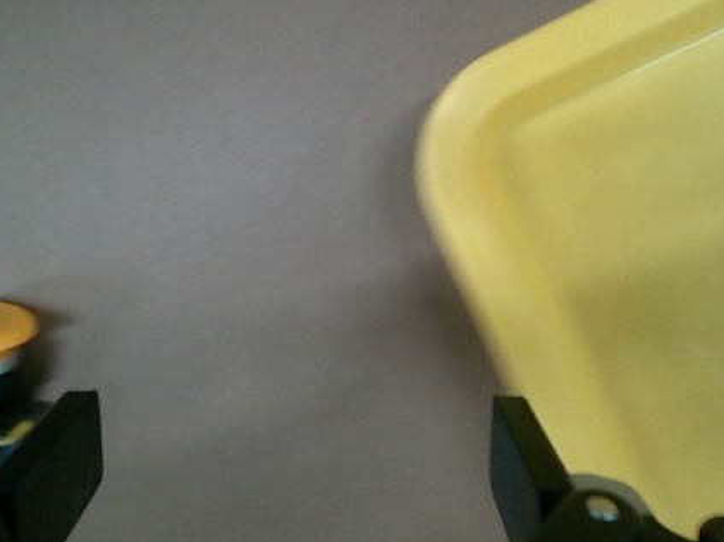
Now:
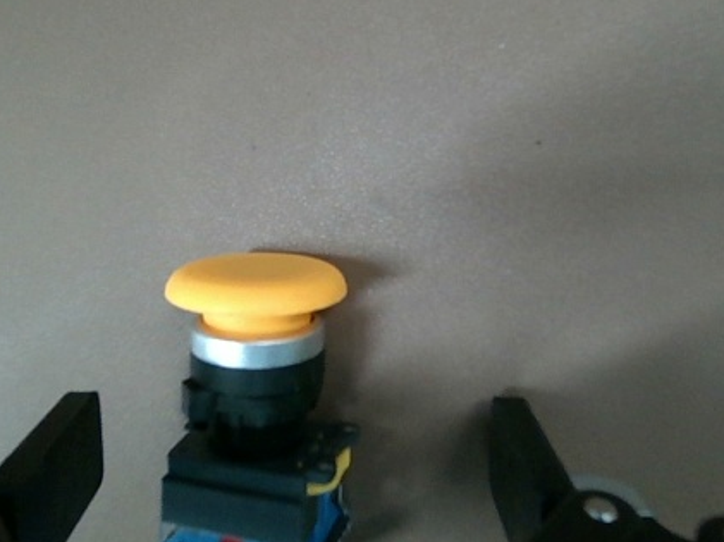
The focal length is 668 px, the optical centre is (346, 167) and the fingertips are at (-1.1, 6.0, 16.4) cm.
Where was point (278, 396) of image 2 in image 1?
out of view
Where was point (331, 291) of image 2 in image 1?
[26, 334]
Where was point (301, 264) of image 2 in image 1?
[11, 315]
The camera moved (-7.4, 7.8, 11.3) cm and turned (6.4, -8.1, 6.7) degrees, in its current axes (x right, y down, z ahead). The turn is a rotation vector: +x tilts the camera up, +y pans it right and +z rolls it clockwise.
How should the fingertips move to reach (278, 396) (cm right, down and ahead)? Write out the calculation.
Match in image 1: out of view, so can't triangulate
Estimated depth ~ 13.8 cm
Right of the camera = (x - centre x) * depth / focal length = (278 - 346) * 13.8 / 668 = -1.4 cm
Down from the camera = (y - centre y) * depth / focal length = (396 - 167) * 13.8 / 668 = 4.7 cm
From the fingertips = (right, down, depth) - fingertips = (-1.4, 4.7, 13.8) - (-1.1, 6.0, 16.4) = (-0.3, -1.3, -2.6) cm
Between the fingers? maybe
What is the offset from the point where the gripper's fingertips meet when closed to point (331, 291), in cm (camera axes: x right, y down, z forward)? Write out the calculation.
Match in image 1: (26, 334)
Lens distortion: small
With the camera's turn undone = (26, 334) rotated by (-6.4, 8.1, -6.7) degrees = (151, 435)
Disparity in x = 151 - 331 = -180 px
Pixels from centre = 151 - 346 = -195 px
Depth = (focal length * move right - pixels from centre * move ahead) / disparity = (668 * (-7.4) - (-195) * 11.3) / (-180) = (-4943.2 - (-2203.5)) / (-180) = -2739.7 / (-180) = 15.2 cm
Right of the camera = (x - centre x) * depth / focal length = (331 - 346) * 15.2 / 668 = -0.3 cm
Down from the camera = (y - centre y) * depth / focal length = (291 - 167) * 15.2 / 668 = 2.8 cm
From the fingertips = (right, down, depth) - fingertips = (-0.3, 2.8, 15.2) - (-1.1, 6.0, 16.4) = (0.8, -3.2, -1.2) cm
Between the fingers? no
